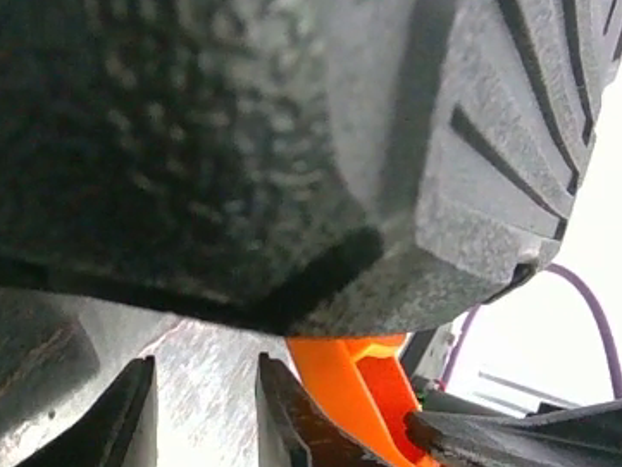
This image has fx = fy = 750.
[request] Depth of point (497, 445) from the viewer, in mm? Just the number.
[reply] 136
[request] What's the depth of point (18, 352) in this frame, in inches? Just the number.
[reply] 4.7
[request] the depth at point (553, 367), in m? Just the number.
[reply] 0.687
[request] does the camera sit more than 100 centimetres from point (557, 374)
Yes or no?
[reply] no
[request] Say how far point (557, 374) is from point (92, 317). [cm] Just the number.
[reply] 61.9
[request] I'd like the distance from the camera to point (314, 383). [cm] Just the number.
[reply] 12.4
